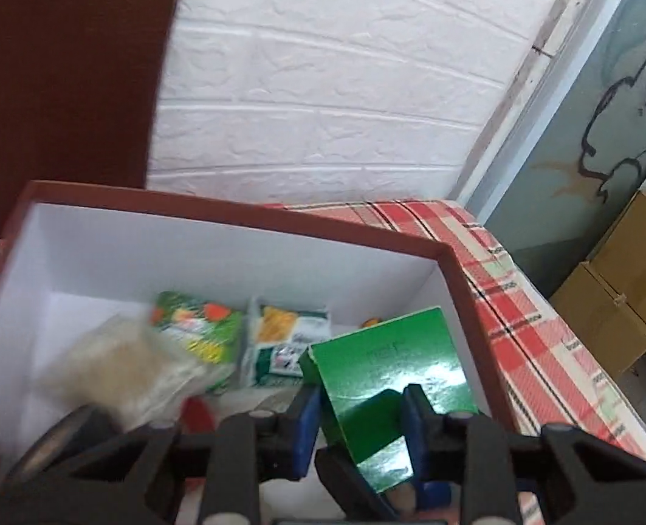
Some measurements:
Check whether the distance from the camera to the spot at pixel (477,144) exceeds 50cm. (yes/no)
yes
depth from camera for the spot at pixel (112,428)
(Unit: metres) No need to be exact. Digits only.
0.20
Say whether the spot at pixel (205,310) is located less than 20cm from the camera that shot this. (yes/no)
no
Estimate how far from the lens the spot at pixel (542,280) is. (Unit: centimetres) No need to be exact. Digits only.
114
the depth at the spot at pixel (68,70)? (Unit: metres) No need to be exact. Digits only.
0.27
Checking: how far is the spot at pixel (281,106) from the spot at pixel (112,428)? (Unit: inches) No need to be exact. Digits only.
13
